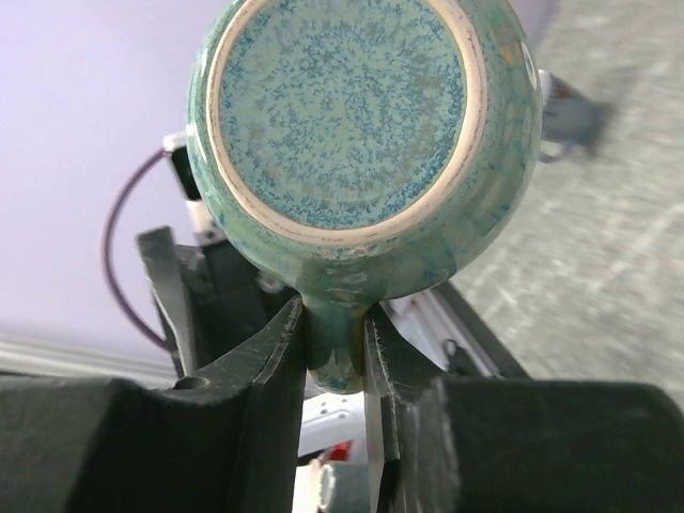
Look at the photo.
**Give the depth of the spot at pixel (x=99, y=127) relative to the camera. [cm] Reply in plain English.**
The spot at pixel (x=99, y=127) lies at roughly 61.6 centimetres from the camera.

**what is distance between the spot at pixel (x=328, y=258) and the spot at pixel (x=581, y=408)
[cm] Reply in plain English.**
The segment joining the spot at pixel (x=328, y=258) and the spot at pixel (x=581, y=408) has a length of 7.4 centimetres.

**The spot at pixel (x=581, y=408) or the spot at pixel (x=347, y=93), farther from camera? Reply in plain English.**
Given the spot at pixel (x=581, y=408) and the spot at pixel (x=347, y=93), the farther one from the lens is the spot at pixel (x=347, y=93).

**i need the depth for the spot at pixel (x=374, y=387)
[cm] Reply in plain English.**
In this image, the depth of the spot at pixel (x=374, y=387) is roughly 3.3 centimetres.

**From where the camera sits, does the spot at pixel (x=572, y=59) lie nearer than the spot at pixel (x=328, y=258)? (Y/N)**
N

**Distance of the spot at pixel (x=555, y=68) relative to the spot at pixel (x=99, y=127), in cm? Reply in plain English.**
The actual distance between the spot at pixel (x=99, y=127) and the spot at pixel (x=555, y=68) is close to 65.6 centimetres.

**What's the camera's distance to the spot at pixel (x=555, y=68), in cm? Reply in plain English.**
Seen from the camera, the spot at pixel (x=555, y=68) lies at a depth of 56.9 centimetres.

